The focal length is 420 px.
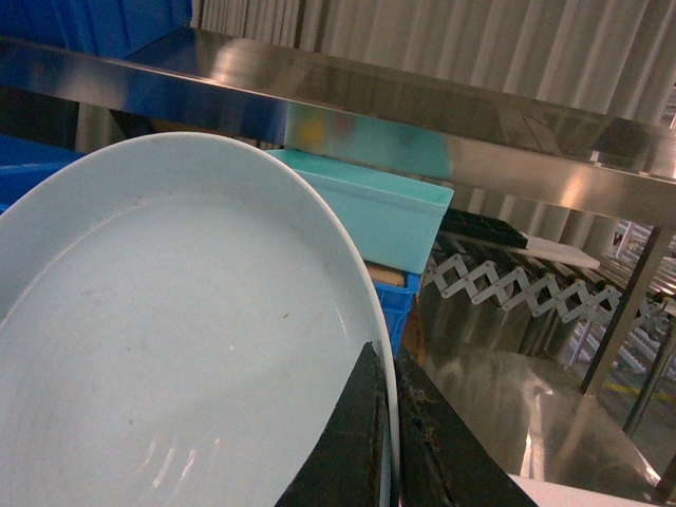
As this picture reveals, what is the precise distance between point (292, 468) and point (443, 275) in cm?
148.4

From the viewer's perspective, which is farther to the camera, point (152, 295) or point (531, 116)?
point (531, 116)

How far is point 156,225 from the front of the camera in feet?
0.475

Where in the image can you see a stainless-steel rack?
[349,121]

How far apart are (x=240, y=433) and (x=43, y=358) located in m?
0.077

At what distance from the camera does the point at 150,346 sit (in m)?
0.134

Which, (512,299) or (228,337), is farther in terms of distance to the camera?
(512,299)

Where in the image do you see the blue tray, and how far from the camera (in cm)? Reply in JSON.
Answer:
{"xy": [395, 300], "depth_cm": 56.3}

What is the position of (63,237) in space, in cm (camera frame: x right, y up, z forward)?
(-10.0, 0.9, 15.0)

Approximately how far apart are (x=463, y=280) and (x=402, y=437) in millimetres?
1476

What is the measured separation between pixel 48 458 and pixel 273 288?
85 millimetres

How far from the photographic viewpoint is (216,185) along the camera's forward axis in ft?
0.443

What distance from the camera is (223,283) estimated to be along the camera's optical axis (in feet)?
0.431

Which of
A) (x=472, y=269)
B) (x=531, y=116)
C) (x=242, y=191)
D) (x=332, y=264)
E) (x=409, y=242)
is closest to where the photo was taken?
(x=332, y=264)

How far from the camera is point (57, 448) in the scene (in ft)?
0.419

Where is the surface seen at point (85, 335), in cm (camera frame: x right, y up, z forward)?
(-8.7, -2.4, 14.1)

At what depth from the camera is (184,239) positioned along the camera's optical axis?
14.0cm

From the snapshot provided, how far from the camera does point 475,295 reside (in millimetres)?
1525

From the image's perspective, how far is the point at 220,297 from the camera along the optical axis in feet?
0.429
